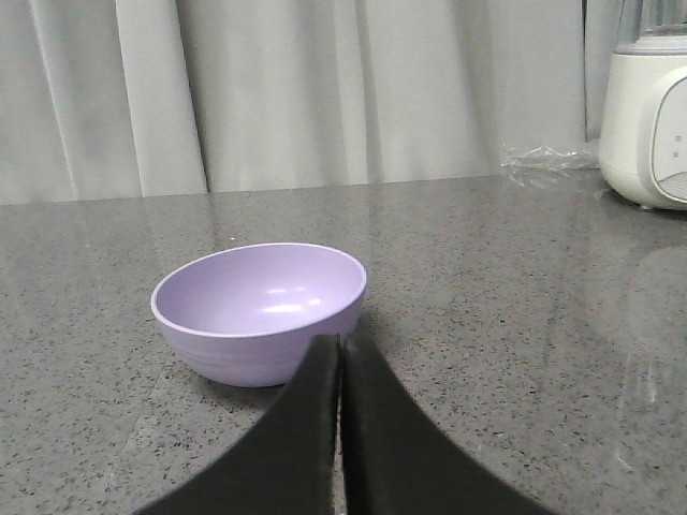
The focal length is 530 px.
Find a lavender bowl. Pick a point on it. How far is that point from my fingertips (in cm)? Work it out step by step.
Where the fingertips would meet: at (343, 376), depth: about 12.0 cm
Lavender bowl: at (242, 310), depth: about 38.3 cm
Forward = object depth - fingertip depth = 38.3 - 12.0 = 26.3 cm
Right of the fingertips: about -7.2 cm
Down from the fingertips: about 1.9 cm
Straight-line distance = sqrt(forward^2 + right^2 + down^2) = sqrt(26.3^2 + (-7.2)^2 + 1.9^2) = 27.3 cm
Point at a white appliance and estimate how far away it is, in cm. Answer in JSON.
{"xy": [642, 145], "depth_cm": 55.5}
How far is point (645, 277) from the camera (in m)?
0.450
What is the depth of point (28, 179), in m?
0.782
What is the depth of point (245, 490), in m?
0.063
